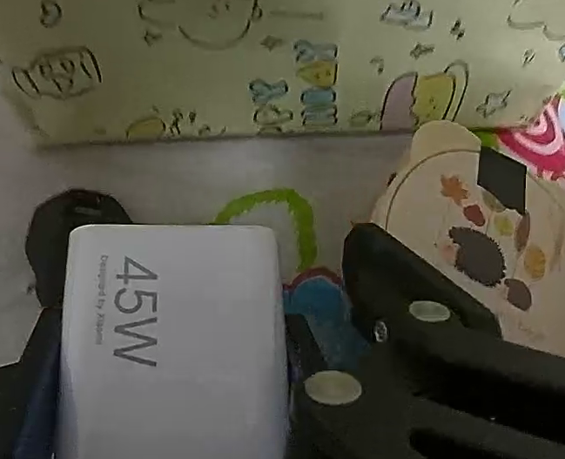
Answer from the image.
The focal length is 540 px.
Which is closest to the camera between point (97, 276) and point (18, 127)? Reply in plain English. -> In the comparison between point (97, 276) and point (18, 127), the closer to the camera is point (97, 276).
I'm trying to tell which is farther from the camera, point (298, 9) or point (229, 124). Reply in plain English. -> Of point (298, 9) and point (229, 124), the one farther from the camera is point (229, 124).
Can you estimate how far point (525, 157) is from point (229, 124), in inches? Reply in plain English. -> distance from point (229, 124) to point (525, 157) is roughly 4.9 inches
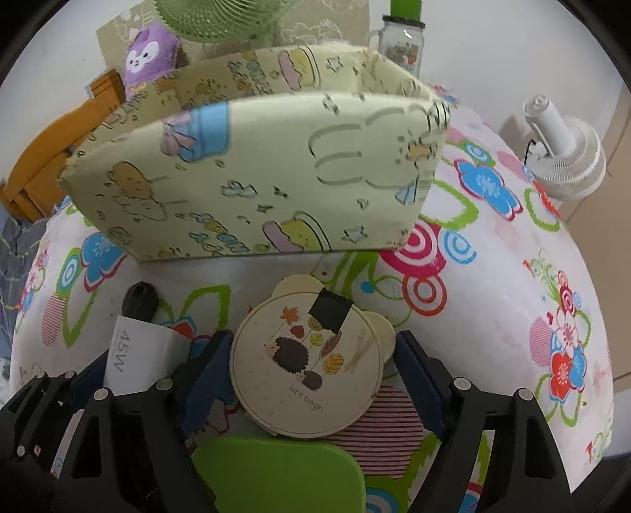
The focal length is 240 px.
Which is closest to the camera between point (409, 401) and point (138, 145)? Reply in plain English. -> In the comparison between point (409, 401) and point (138, 145), the closer to the camera is point (138, 145).
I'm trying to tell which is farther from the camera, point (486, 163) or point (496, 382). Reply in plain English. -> Of point (486, 163) and point (496, 382), the one farther from the camera is point (486, 163).
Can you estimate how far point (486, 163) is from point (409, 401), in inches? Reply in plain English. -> distance from point (409, 401) to point (486, 163) is roughly 10.2 inches
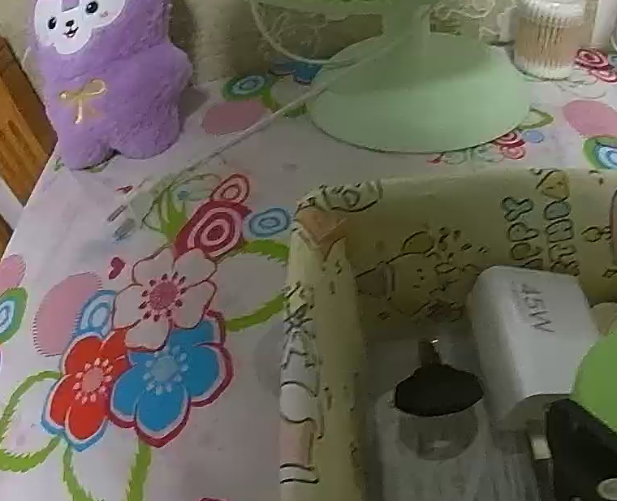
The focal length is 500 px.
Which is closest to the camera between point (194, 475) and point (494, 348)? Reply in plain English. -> In the comparison between point (194, 475) and point (494, 348), the closer to the camera is point (494, 348).
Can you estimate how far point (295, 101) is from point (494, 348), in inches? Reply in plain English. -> distance from point (494, 348) to point (295, 101) is roughly 12.1 inches
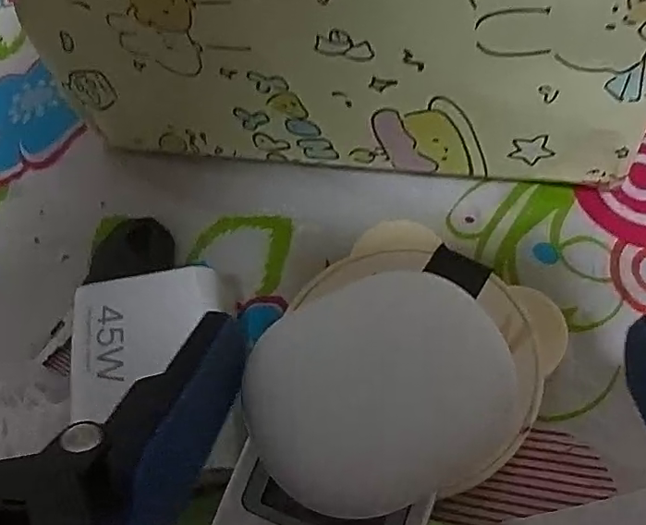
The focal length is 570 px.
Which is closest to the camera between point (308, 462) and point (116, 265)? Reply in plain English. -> In the comparison between point (308, 462) and point (116, 265), the closer to the camera is point (308, 462).
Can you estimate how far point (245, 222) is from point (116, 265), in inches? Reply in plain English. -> distance from point (116, 265) to point (245, 222) is roughly 1.9 inches
